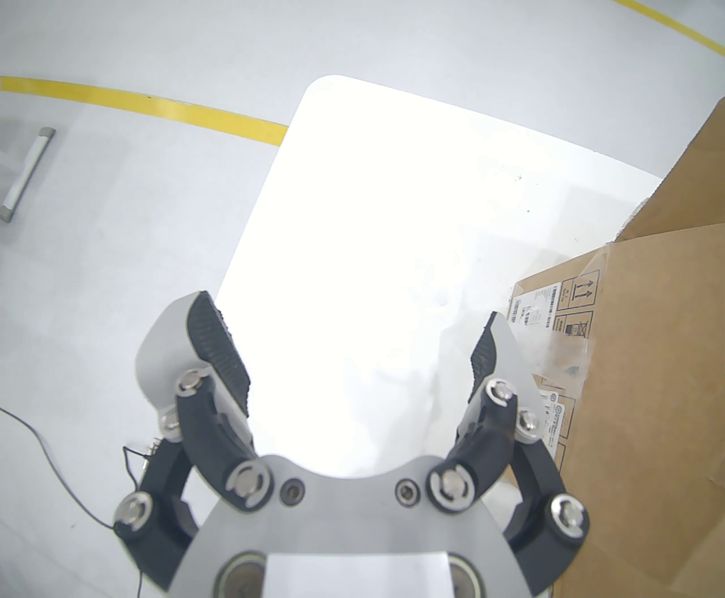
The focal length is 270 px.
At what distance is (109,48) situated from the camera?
1206 mm

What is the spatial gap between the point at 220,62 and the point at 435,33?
100.0 cm

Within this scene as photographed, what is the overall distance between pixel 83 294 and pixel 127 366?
0.367 m

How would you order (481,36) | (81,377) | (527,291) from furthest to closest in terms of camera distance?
(481,36) > (81,377) > (527,291)

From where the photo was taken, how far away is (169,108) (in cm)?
114.9

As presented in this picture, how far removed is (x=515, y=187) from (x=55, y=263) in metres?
1.648

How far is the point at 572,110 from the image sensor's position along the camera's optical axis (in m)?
1.093

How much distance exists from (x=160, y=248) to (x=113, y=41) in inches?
48.13

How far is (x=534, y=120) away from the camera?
109.1 centimetres

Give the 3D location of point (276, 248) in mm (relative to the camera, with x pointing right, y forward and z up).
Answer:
(-112, 395, 77)

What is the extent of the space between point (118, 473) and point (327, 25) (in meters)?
2.085

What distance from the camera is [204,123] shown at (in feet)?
3.721

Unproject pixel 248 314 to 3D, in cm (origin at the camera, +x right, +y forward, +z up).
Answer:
(-14.8, 38.3, -1.9)

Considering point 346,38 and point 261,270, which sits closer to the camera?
point 261,270

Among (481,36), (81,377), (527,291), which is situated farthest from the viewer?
(481,36)

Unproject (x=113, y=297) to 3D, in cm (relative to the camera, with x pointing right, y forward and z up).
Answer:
(-95.8, 103.9, 1.3)

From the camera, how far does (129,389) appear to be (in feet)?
3.231

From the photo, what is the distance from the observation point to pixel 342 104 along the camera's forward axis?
423 millimetres

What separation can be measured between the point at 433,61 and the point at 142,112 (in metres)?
1.331

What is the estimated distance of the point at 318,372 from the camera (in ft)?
1.212

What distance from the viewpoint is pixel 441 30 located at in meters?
1.162

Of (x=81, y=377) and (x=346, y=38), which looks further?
(x=346, y=38)
